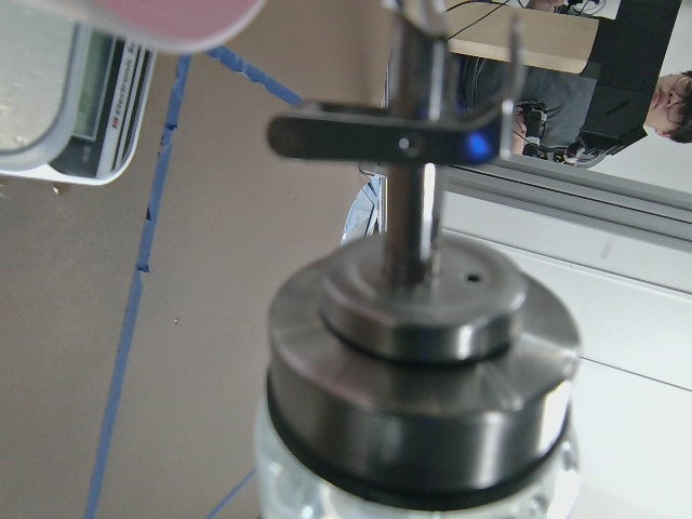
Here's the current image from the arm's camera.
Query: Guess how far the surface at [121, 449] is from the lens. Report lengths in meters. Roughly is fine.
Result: 0.31 m
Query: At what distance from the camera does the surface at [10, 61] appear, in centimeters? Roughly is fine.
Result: 14 cm
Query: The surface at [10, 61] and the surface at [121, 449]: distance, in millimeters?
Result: 249 mm
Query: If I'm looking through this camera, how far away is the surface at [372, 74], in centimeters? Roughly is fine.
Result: 59 cm
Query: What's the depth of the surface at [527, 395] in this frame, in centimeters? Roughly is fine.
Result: 13 cm
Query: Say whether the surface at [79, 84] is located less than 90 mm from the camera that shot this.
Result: no
